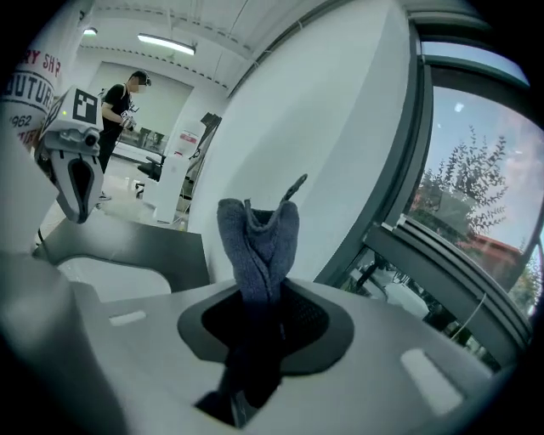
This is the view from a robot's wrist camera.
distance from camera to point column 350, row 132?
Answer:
Approximately 15.6 centimeters
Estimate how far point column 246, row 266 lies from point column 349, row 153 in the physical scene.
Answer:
Approximately 21.5 centimeters
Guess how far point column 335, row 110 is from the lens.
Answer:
Approximately 16.7 centimeters
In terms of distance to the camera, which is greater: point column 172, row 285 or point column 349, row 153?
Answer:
Point column 172, row 285
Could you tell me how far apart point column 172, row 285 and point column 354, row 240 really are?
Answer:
Approximately 48.8 centimeters
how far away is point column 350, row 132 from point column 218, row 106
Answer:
Approximately 422.8 centimeters
